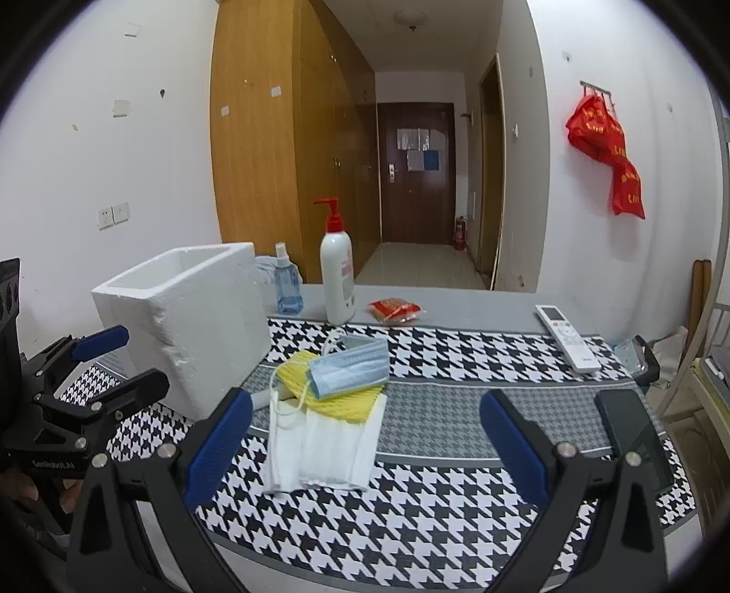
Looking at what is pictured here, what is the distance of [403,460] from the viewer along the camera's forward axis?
0.23m

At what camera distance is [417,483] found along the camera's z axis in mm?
205

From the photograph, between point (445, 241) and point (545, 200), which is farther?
point (445, 241)

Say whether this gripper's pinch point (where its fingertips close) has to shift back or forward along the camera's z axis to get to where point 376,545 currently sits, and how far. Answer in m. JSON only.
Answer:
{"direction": "forward", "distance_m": 0.026}

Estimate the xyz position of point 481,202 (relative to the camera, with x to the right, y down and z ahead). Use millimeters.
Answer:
(1162, -1076, 2481)

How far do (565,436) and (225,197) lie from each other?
1.84 m

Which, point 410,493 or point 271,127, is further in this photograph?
point 271,127

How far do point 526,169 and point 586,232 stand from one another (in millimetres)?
505

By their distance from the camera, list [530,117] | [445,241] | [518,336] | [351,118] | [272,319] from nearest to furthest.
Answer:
[518,336] < [272,319] < [530,117] < [351,118] < [445,241]

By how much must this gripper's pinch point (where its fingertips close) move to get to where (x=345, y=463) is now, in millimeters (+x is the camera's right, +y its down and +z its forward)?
(-19, 101, 94)

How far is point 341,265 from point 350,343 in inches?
4.89

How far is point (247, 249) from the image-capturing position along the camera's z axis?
31.9 cm

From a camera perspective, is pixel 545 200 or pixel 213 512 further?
pixel 545 200

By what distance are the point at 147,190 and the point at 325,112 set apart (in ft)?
4.14

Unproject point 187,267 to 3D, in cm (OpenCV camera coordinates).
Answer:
(-27.2, -6.5, 36.3)

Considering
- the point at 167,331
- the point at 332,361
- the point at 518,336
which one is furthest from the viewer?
the point at 518,336

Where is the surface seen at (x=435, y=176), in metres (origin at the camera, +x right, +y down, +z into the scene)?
(0.943, -1.797, 3.377)

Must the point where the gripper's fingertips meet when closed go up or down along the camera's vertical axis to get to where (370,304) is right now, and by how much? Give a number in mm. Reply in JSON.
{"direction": "up", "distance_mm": 48}

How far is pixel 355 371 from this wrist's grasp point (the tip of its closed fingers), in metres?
0.17

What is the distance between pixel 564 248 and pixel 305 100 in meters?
1.62

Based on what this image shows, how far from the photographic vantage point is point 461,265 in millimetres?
2991

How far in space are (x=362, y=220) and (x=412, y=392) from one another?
273.2cm

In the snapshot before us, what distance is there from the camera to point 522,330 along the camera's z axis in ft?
1.34

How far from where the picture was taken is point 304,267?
1.59 m

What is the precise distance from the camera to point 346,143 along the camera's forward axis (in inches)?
81.62

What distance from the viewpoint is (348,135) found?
6.918 feet

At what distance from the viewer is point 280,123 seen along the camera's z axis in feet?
3.96
